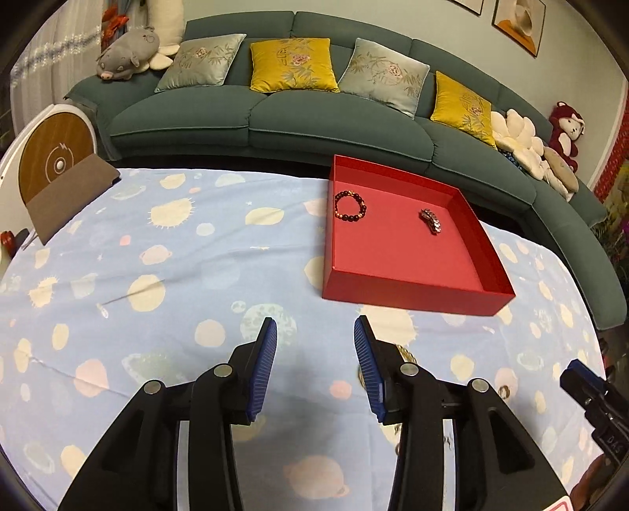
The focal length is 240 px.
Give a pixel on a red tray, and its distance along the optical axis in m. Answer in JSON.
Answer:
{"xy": [413, 293], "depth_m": 0.226}

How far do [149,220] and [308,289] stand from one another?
23.8cm

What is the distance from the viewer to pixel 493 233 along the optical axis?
0.40 m

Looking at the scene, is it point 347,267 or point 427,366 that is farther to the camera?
point 347,267

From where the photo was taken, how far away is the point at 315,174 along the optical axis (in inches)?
44.33

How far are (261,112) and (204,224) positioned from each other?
0.67m

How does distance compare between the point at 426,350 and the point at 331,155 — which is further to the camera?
the point at 331,155

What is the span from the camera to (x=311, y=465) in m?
0.14

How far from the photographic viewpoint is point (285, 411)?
16.9 centimetres

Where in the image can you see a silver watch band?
(430, 220)

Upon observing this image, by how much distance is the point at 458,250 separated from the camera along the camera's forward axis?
1.107 ft

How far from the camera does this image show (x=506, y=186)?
32.35 inches

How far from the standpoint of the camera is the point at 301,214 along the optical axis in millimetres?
323

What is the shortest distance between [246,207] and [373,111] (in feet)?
2.73

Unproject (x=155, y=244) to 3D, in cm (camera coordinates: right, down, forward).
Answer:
(-19.6, -2.4, 25.0)

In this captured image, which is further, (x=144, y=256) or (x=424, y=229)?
(x=424, y=229)

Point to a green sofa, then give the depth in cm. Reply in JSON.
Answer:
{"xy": [314, 117], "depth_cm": 74.8}

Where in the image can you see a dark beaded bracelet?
(349, 206)

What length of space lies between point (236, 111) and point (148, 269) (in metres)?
0.76

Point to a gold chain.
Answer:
[407,353]

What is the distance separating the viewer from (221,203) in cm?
31.3

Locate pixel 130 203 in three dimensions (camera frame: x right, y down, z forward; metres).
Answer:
(-0.289, -0.094, 0.289)
